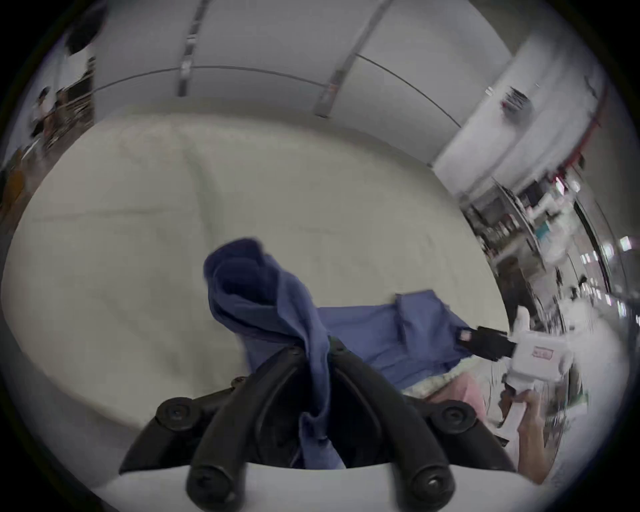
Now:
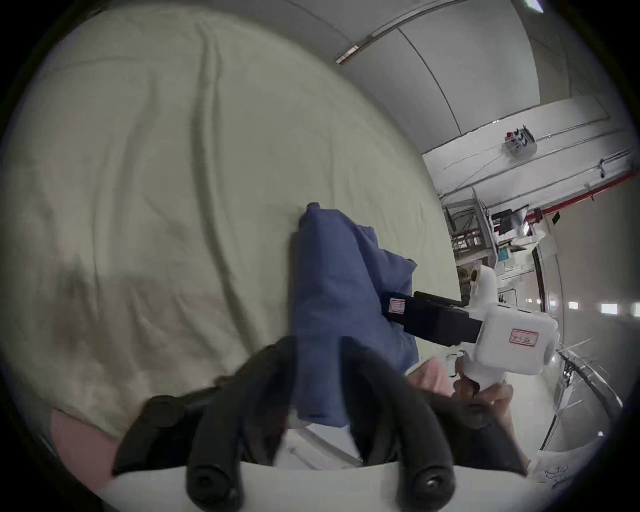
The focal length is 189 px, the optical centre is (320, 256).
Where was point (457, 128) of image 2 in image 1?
[452, 120]
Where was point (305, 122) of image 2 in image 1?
[290, 226]
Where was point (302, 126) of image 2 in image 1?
[289, 232]
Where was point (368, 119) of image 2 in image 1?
[354, 176]
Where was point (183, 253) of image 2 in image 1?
[234, 347]
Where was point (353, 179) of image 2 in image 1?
[340, 256]
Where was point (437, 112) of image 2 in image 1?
[428, 116]
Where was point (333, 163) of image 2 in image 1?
[319, 252]
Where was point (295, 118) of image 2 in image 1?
[282, 227]
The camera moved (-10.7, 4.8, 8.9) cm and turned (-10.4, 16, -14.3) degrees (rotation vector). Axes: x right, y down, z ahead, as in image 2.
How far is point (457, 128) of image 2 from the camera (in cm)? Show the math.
Match in image 1: (452, 120)
Lens distortion: too large to triangulate
Depth by eye: about 114.5 cm
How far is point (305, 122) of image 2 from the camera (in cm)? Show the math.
Match in image 1: (290, 226)
Lens distortion: too large to triangulate
Depth by eye: about 22.8 cm
